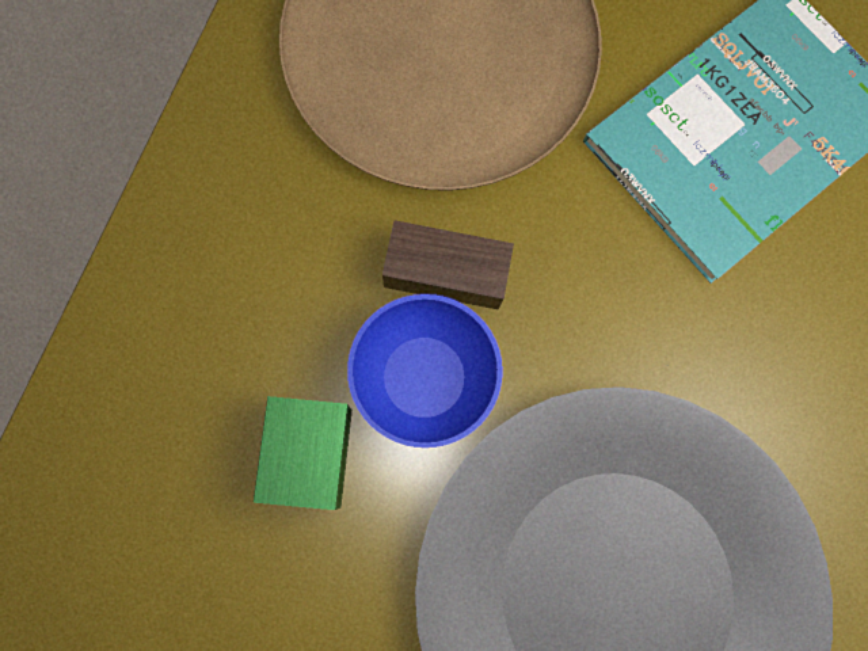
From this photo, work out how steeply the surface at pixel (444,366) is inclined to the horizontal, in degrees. 0
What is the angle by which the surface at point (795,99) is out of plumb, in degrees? 90
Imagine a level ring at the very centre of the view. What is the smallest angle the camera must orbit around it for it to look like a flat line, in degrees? 79
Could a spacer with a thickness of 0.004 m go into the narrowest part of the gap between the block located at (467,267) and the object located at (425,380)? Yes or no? Yes.
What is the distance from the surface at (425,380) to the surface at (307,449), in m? 0.091
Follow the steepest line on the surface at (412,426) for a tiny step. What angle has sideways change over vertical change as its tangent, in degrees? 42
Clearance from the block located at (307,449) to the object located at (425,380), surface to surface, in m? 0.004
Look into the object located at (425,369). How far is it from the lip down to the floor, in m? 0.034
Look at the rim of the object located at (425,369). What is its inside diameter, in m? 0.087
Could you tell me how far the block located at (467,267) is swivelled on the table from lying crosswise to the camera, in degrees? 11
